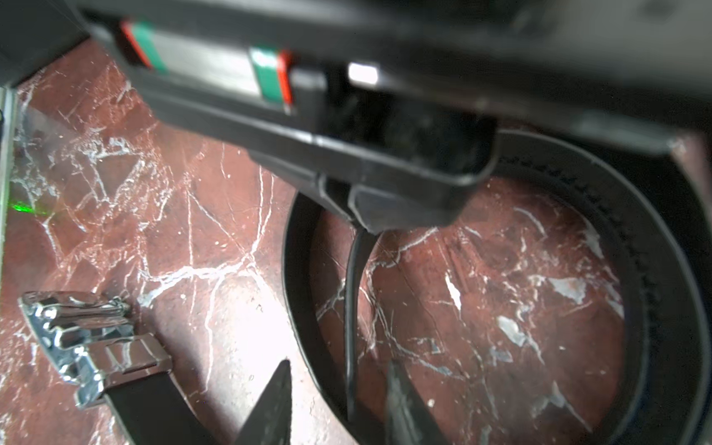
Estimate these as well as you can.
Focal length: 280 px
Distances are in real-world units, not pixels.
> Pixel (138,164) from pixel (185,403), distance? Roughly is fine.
17 centimetres
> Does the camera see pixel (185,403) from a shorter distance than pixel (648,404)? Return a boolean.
false
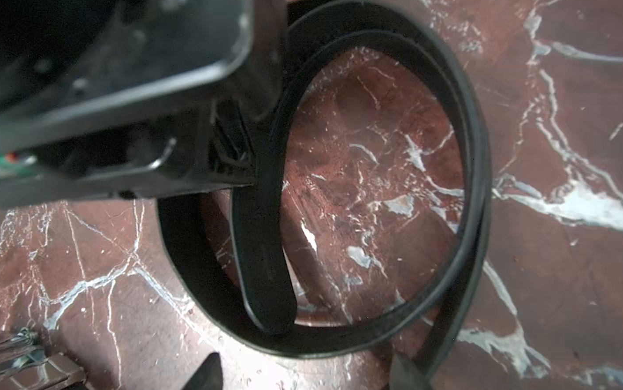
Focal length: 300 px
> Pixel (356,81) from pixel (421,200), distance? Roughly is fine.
7 centimetres
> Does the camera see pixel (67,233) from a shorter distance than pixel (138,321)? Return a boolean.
false
